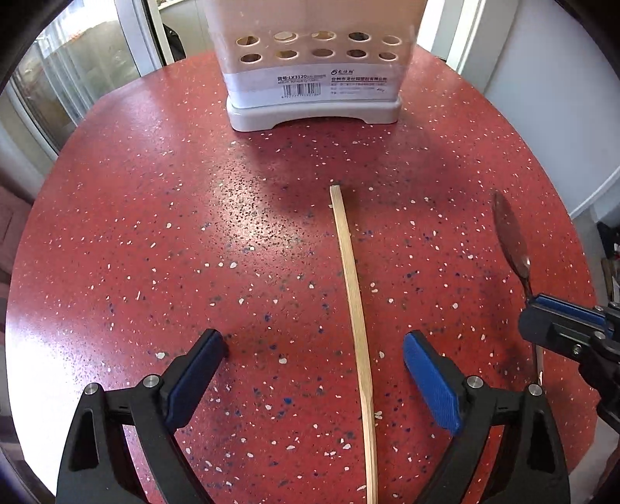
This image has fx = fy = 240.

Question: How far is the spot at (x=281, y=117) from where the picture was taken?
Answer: Approximately 16.4 cm.

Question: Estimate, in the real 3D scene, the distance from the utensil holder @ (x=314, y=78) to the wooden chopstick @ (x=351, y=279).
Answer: Approximately 14.4 cm.

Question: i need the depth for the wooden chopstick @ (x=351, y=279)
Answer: Approximately 12.6 cm.

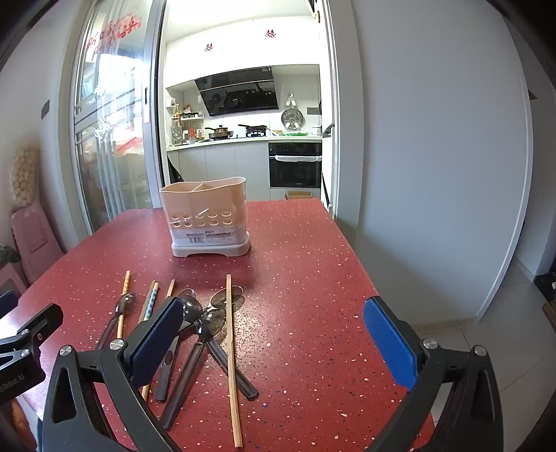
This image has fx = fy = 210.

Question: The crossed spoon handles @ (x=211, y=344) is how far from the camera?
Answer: Approximately 20.5 cm.

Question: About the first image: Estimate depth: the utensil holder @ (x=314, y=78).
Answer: Approximately 13.4 cm.

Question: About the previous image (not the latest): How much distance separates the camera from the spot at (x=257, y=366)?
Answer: Approximately 11.1 cm.

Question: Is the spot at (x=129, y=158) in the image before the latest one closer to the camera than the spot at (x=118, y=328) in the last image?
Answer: Yes.

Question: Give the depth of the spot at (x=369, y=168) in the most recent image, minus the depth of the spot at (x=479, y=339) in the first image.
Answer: 39.7 cm.

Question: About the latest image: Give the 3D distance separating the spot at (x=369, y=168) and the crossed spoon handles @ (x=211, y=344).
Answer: Approximately 53.7 cm.

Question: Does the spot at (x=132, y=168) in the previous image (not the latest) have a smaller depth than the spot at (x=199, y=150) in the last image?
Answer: Yes.

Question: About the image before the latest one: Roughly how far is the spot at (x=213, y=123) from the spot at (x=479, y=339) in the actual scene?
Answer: Approximately 27.0 cm.

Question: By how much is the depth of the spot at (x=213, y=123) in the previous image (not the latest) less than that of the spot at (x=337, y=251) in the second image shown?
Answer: 20.5 cm.

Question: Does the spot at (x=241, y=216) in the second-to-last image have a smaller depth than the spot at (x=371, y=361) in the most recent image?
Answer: Yes.

